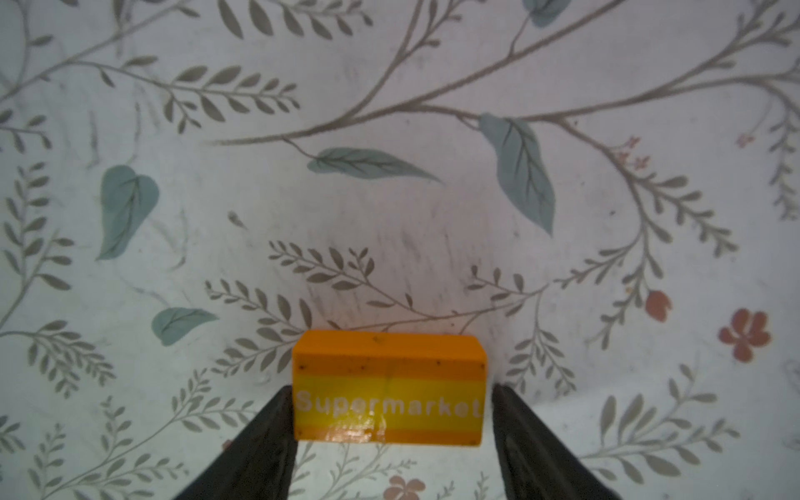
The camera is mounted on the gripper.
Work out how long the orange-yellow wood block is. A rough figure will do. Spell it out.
six centimetres
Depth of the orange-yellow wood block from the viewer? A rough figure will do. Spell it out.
eight centimetres
